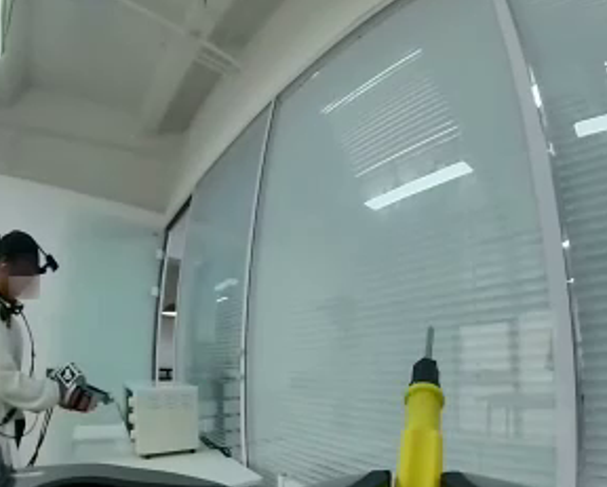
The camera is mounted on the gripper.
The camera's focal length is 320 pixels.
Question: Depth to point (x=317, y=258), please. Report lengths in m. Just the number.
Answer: 0.913

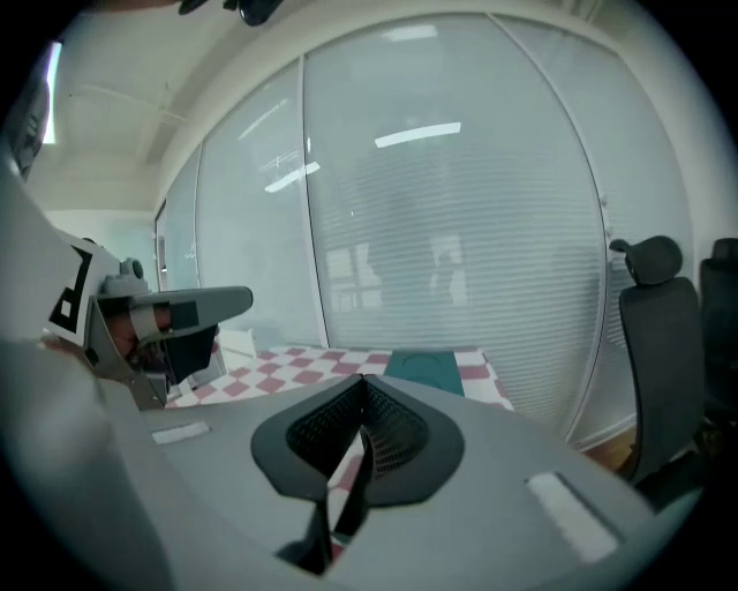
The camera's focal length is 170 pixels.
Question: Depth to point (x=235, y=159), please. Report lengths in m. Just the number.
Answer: 0.681

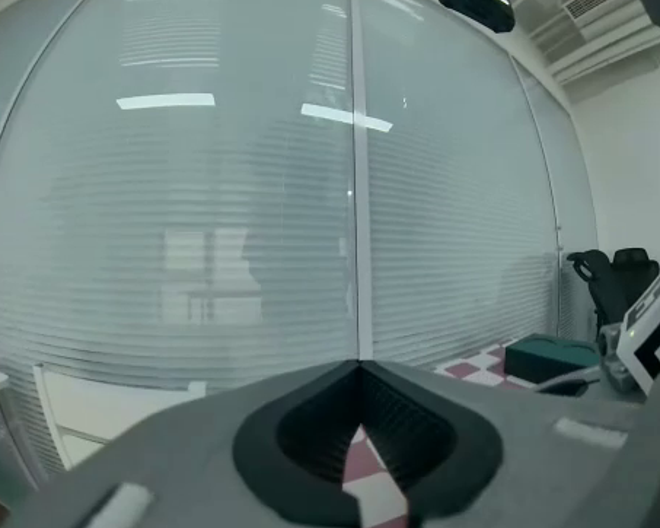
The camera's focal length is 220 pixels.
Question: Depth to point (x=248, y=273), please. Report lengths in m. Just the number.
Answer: 0.400

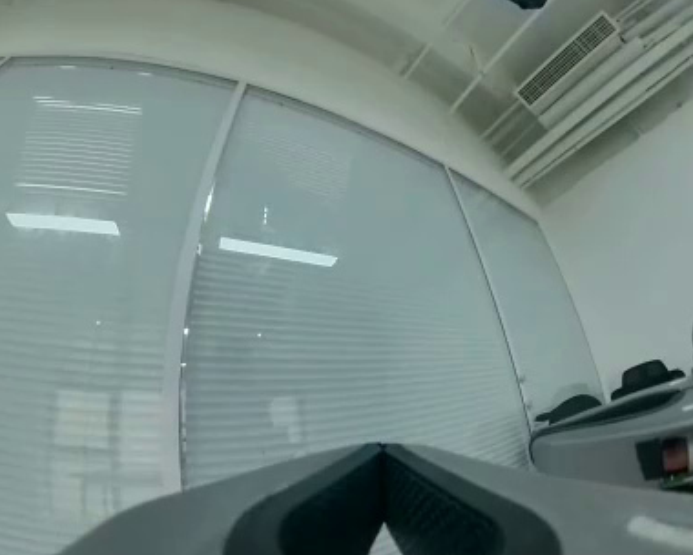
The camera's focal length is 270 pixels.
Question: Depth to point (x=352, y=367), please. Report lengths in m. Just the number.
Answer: 0.604

